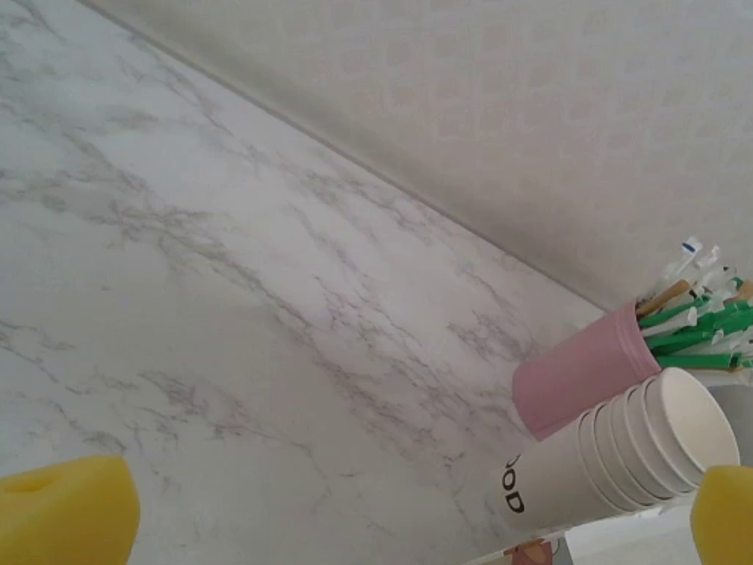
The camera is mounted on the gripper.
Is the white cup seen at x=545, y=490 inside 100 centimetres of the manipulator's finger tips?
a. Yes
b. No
a. Yes
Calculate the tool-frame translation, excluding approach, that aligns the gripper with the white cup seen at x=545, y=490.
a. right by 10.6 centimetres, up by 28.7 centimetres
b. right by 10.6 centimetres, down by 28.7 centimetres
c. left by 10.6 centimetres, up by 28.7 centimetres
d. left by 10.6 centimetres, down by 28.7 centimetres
b. right by 10.6 centimetres, down by 28.7 centimetres
